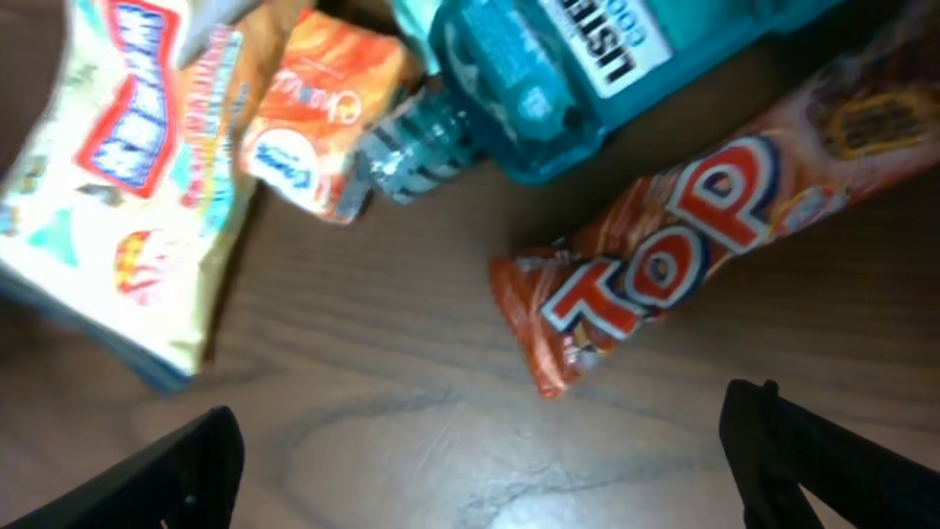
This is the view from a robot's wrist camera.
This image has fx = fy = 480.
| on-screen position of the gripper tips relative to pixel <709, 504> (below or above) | above |
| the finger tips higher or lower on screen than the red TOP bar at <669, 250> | lower |
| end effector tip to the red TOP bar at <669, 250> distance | 9.3 centimeters |
